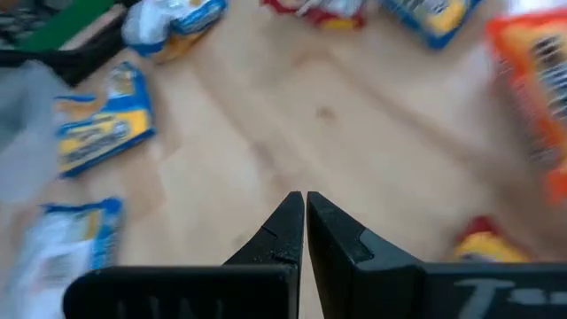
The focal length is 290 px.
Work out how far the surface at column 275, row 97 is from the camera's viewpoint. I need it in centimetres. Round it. 29 centimetres from the camera.
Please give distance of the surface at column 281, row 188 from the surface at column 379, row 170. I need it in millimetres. I get 78 millimetres.
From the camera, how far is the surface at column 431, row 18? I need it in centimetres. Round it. Close to 23 centimetres.
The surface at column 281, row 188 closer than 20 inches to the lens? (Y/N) Y.
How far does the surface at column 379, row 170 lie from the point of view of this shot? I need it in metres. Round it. Depth: 0.21 metres.
